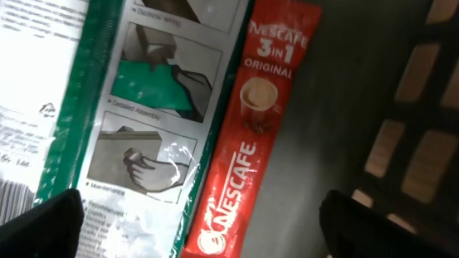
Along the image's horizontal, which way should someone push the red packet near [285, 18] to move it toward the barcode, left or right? Left
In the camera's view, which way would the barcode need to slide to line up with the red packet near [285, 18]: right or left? Right
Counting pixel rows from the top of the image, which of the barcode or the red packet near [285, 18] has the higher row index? The barcode
